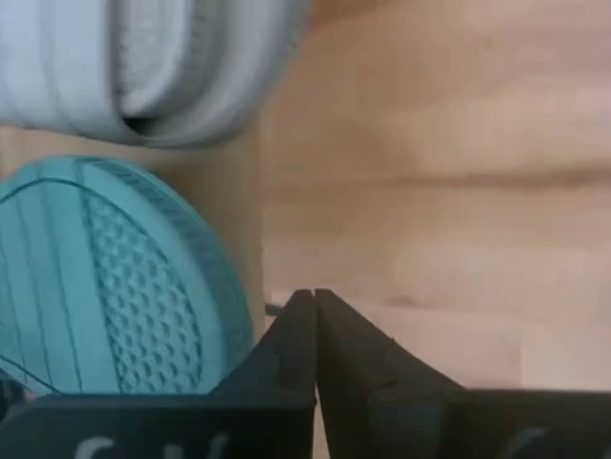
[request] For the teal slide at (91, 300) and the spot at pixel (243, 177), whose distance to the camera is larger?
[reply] spot at pixel (243, 177)
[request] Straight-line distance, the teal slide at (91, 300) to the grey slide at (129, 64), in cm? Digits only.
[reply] 8.7
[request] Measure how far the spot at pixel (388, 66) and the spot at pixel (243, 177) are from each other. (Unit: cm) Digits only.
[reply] 16.5
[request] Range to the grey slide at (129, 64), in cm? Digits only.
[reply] 14.8
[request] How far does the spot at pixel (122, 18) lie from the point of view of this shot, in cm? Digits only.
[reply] 14.3
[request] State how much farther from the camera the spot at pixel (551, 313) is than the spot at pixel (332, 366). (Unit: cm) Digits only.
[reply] 18.8
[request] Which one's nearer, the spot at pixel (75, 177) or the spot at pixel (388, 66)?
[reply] spot at pixel (75, 177)
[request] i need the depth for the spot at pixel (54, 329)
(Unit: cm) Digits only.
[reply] 15.8
